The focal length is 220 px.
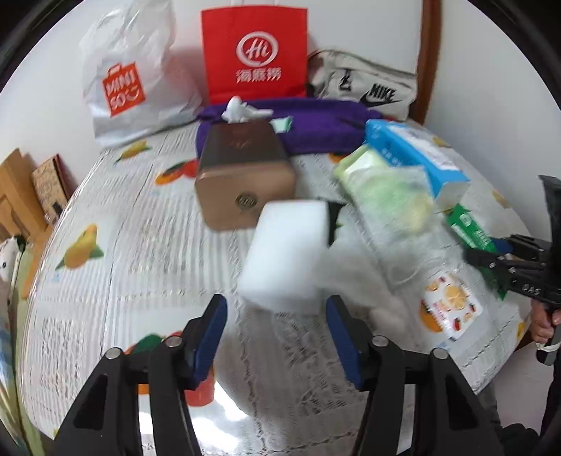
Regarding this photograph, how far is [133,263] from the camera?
0.536 ft

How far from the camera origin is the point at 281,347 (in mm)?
125

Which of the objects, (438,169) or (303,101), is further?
(303,101)

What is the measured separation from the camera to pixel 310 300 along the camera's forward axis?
11.9cm

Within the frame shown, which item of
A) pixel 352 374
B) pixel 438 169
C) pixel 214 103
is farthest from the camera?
pixel 214 103

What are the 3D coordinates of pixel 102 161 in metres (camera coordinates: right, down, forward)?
(-0.360, -0.144, 0.318)

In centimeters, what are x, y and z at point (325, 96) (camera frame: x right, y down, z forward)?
(11.5, -33.4, 46.9)

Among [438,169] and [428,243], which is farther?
[438,169]

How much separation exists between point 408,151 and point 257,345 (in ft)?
0.872

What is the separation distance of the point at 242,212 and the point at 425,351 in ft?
0.624

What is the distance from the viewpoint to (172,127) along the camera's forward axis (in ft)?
1.285

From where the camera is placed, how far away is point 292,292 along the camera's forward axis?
11.8 cm

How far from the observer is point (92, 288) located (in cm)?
14.1

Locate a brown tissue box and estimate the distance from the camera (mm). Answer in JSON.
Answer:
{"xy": [241, 175], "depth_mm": 160}

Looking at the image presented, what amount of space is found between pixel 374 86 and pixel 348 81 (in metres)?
0.074

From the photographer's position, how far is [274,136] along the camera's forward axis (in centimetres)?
20.3

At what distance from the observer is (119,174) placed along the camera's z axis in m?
0.275

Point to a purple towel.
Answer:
(315, 126)

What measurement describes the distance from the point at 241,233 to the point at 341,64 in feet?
1.631

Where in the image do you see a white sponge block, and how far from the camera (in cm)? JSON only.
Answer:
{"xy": [285, 247], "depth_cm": 13.6}
